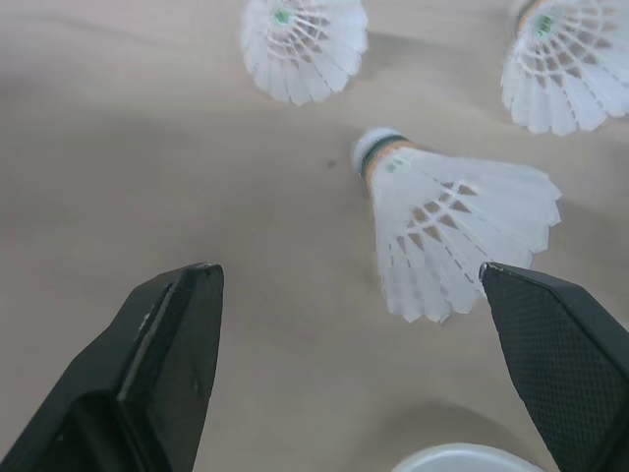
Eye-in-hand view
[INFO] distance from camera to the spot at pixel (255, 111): 0.224 m
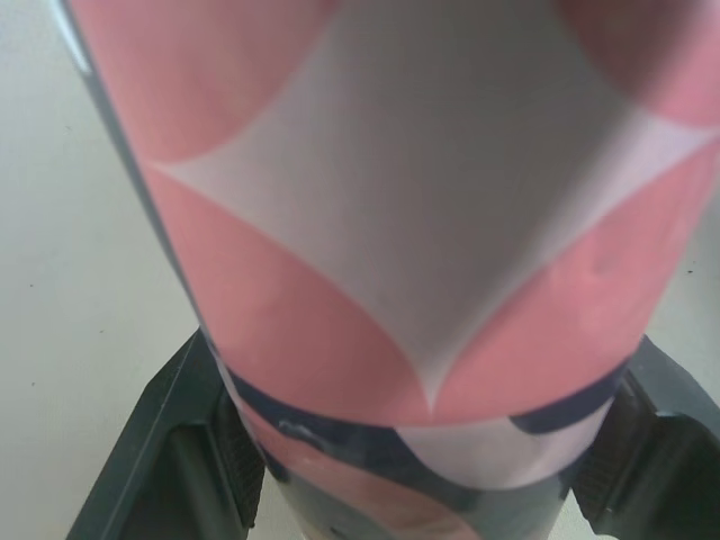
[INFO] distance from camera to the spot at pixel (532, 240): 0.045 m
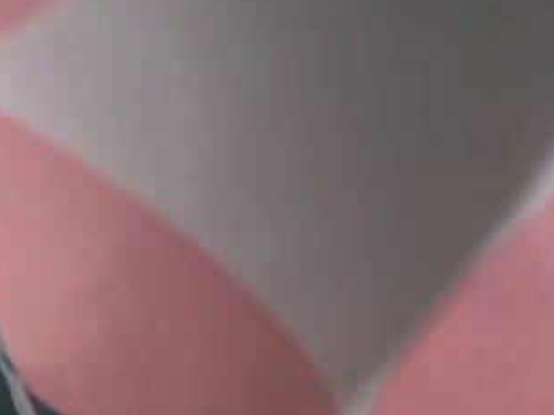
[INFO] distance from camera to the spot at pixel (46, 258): 0.051 m
